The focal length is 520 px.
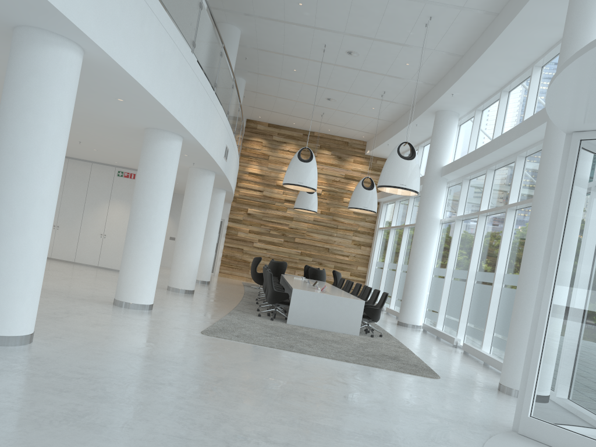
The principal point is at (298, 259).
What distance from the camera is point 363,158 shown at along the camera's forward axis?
21788mm

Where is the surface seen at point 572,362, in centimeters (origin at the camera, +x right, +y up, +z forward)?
(265, -100, 499)

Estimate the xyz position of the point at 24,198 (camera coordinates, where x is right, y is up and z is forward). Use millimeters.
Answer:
(-2660, 594, 5023)

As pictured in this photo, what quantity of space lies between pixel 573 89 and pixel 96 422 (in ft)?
14.7

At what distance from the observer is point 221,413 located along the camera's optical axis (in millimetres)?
4232

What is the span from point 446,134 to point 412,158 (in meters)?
4.55

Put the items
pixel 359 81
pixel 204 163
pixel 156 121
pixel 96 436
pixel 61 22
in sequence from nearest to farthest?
pixel 96 436 → pixel 61 22 → pixel 156 121 → pixel 204 163 → pixel 359 81

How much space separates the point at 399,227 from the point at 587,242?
13996mm

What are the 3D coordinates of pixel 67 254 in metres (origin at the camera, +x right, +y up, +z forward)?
(-6.84, 0.14, 15.34)

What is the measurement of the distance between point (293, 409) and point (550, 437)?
8.34ft

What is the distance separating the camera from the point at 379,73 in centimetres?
1402

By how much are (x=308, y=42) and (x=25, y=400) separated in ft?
37.4

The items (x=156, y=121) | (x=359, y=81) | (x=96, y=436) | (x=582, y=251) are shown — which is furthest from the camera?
(x=359, y=81)

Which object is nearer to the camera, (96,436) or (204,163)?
(96,436)

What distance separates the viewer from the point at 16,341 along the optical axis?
202 inches

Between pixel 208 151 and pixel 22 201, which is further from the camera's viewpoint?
pixel 208 151

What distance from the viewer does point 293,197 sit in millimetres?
21686

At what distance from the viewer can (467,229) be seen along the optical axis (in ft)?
43.2

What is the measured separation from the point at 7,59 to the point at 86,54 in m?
1.46

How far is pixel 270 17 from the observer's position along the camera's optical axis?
468 inches

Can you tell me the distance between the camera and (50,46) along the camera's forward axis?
5013 millimetres

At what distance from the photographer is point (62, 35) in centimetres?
505

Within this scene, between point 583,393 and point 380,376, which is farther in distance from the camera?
point 380,376
